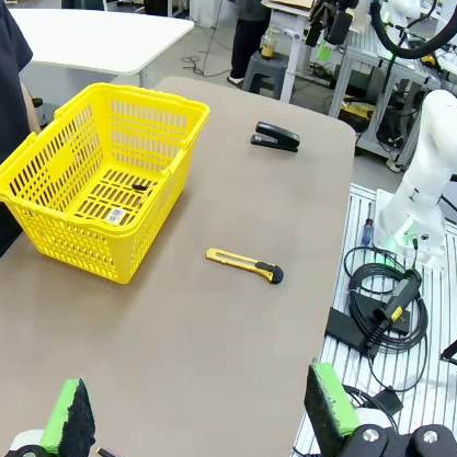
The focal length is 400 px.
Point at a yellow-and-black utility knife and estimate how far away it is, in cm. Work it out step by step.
Location: (273, 273)
Endpoints: (210, 249), (282, 277)
Apparent size = √((282 − 210)² + (277 − 249)²) = 77 px
Physical size ≈ 14.2 cm
Depth = focal length × physical size ÷ apparent size = 400 × 14.2 ÷ 77 = 73.8 cm
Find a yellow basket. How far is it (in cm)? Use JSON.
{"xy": [92, 185], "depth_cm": 81.7}
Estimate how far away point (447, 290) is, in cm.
85.6
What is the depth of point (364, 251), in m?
0.932
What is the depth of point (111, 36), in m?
1.385
